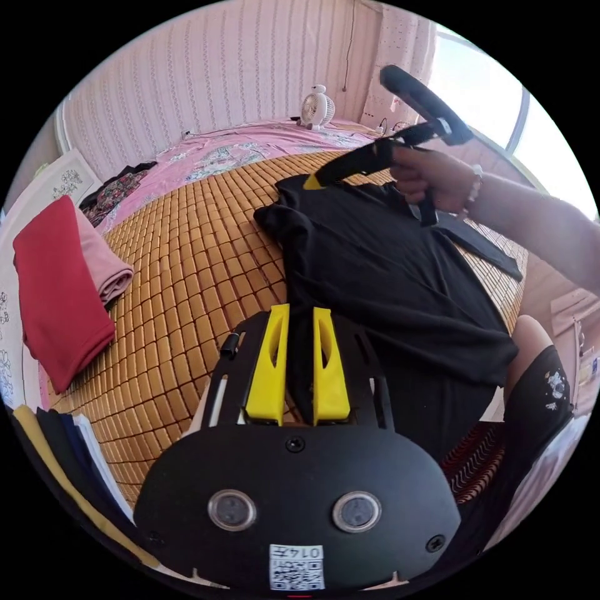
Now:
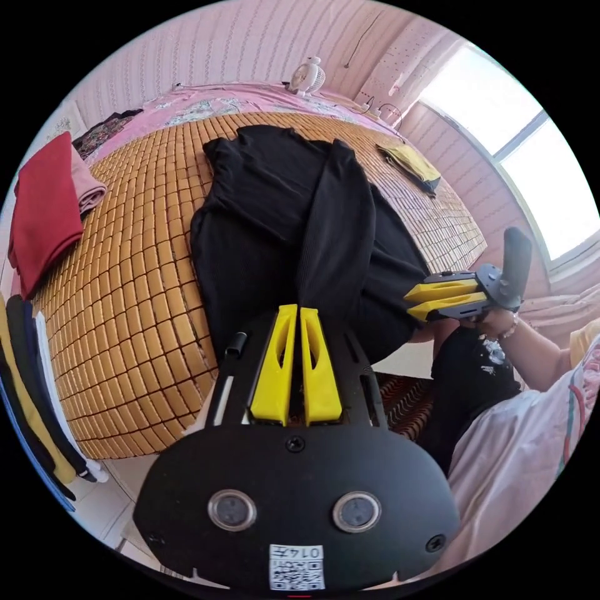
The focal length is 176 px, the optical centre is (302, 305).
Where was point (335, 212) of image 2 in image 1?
[421, 285]
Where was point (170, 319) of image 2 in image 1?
hidden
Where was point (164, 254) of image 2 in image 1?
hidden
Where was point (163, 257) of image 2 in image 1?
hidden
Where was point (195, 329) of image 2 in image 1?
hidden
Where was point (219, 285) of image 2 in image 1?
hidden
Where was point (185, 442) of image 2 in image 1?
on the gripper
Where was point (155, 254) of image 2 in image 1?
hidden
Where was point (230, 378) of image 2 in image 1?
on the gripper
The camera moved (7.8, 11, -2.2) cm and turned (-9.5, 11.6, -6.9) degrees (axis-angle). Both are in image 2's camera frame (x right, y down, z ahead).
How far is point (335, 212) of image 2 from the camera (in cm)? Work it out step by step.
Match in image 1: (421, 285)
Lens distortion: too large to triangulate
Depth by eye ~ 27.7 cm
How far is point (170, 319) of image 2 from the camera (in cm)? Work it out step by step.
Match in image 1: hidden, so can't triangulate
Depth by eye ~ 17.8 cm
